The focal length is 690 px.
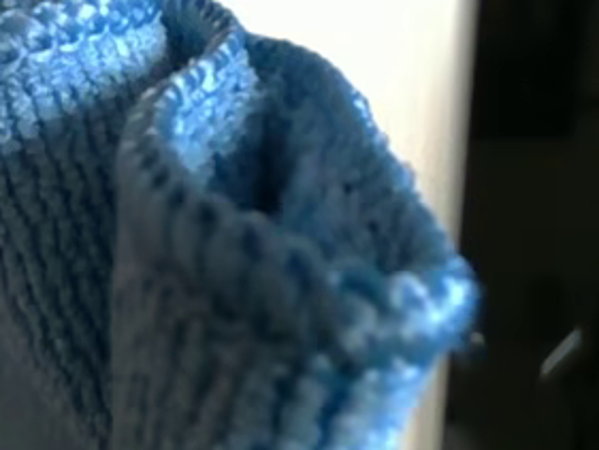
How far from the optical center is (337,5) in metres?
0.512

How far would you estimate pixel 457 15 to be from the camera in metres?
0.528

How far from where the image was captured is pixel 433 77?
0.535 metres

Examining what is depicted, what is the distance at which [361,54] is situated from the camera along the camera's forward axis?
0.523 metres

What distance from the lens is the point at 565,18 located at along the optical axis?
7.737 feet
